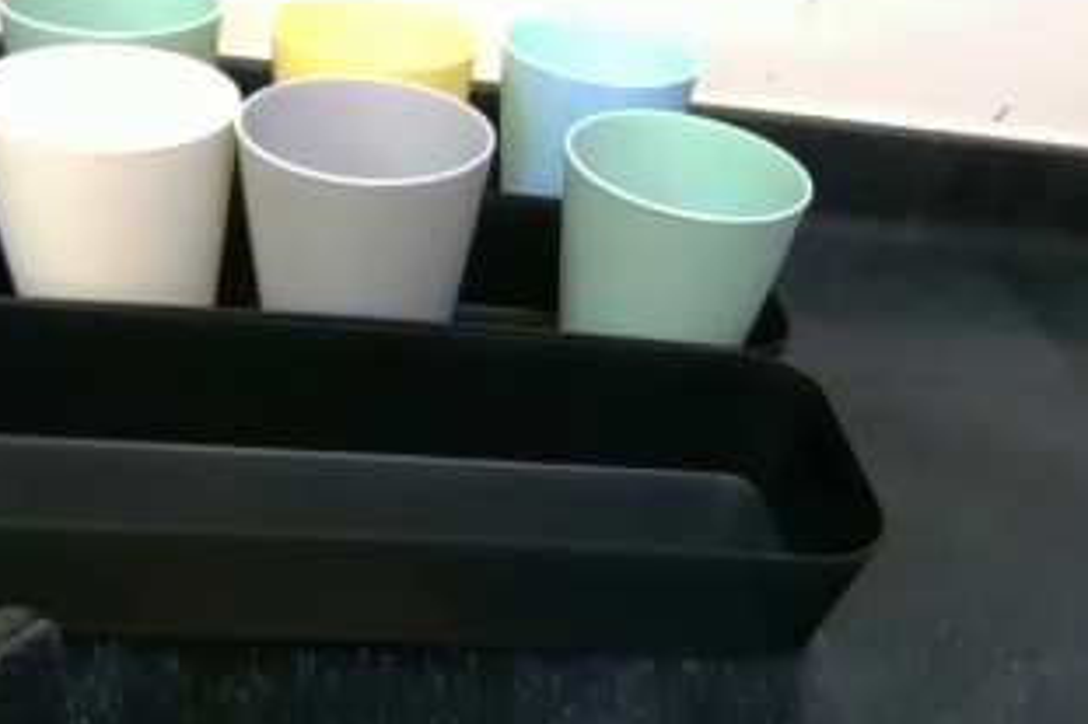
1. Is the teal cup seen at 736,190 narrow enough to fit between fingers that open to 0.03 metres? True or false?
False
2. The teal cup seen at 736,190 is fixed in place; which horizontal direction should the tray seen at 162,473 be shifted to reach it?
Right
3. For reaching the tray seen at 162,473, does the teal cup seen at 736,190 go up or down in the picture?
Down
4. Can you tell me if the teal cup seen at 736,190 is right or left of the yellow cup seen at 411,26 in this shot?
Right
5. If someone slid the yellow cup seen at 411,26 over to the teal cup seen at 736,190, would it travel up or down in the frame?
Down
